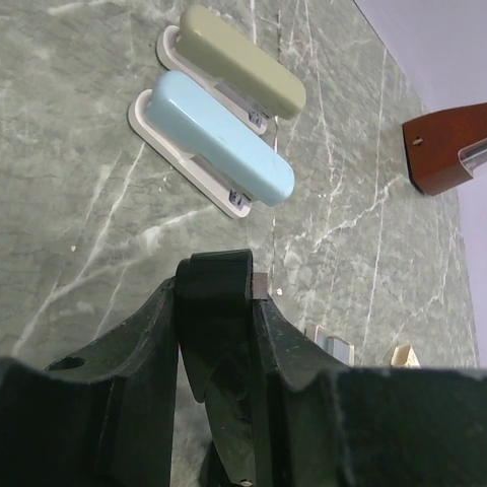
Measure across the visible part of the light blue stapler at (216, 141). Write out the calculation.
Actual size ≈ 4.8 cm
Opposite edges: (186, 176), (237, 119)
Apparent size = √((237 − 186)² + (176 − 119)²) = 76 px
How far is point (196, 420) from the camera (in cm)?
22.8
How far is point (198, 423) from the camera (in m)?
0.229
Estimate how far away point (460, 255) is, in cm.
73.5
